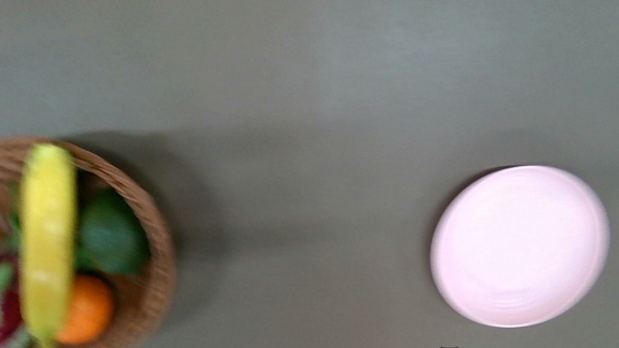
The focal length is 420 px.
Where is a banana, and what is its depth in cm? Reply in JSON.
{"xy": [48, 211], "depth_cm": 37.0}
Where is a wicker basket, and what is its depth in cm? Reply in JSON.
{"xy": [144, 294], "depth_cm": 45.8}
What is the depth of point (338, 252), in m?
0.492
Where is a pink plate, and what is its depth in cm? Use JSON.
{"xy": [519, 246], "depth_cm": 49.1}
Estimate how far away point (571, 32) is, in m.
0.435
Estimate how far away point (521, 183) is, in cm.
46.5
